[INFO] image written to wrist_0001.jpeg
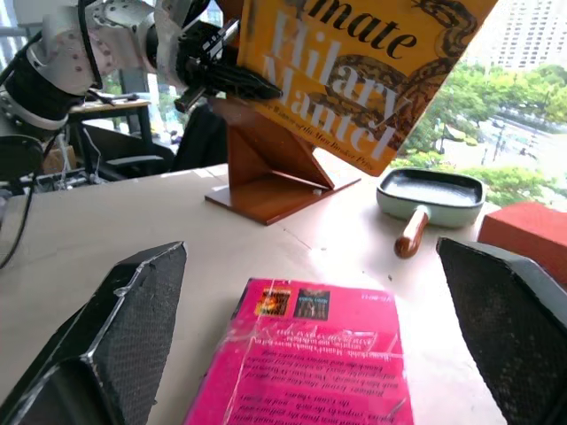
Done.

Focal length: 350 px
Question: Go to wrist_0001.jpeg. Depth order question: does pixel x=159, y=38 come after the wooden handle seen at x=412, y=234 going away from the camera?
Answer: no

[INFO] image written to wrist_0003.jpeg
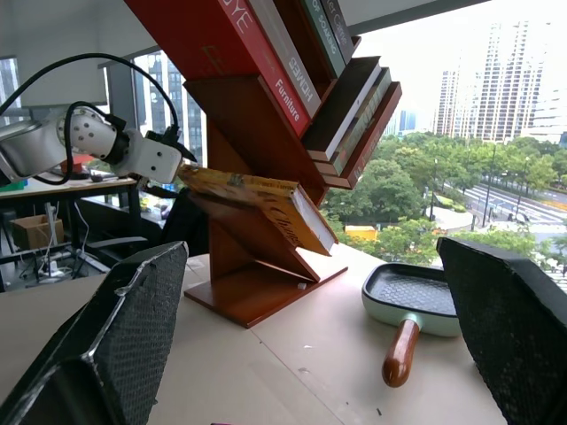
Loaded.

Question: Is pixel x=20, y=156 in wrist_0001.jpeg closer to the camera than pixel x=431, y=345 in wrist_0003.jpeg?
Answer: yes

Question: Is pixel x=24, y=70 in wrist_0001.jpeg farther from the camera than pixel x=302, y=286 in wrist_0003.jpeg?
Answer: no

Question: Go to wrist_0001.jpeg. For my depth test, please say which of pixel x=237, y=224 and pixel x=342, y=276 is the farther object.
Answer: pixel x=237, y=224

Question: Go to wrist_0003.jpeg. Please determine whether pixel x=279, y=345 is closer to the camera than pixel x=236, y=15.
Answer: no

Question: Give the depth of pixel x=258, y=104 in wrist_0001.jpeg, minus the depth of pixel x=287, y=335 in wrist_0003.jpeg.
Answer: -0.148 m

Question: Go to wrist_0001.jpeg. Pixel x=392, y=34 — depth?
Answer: around 0.234 m

